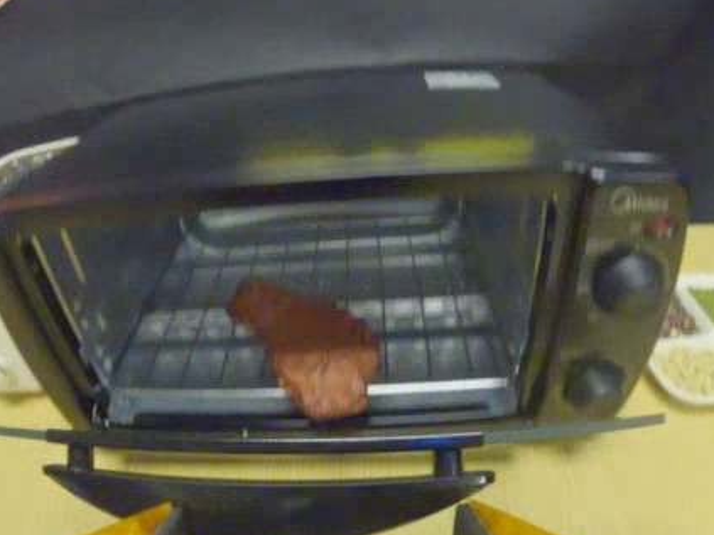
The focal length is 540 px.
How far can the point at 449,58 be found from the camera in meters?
0.52

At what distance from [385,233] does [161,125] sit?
0.21 meters

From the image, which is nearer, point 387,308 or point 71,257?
point 71,257

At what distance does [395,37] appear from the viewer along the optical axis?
507 mm

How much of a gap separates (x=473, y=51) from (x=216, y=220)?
0.33m

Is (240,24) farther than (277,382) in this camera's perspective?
Yes

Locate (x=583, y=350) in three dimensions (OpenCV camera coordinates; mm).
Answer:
(116, 47, 258)

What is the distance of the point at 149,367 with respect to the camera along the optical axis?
32.1 cm

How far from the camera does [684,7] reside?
0.48 m

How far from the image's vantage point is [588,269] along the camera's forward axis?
23.1 cm

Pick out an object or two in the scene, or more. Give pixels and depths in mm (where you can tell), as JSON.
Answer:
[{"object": "black toaster oven", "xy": [608, 270], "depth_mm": 229}, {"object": "wire rack", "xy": [318, 281]}]

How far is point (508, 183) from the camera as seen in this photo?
0.22 meters

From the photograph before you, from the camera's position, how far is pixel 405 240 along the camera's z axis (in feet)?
1.47

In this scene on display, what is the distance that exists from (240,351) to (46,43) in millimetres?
446

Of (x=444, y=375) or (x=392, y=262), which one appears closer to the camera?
(x=444, y=375)

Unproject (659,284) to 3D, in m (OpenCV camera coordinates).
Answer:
(0.141, 0.007, 0.225)

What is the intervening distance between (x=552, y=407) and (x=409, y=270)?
0.17 metres

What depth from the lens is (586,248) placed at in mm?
225
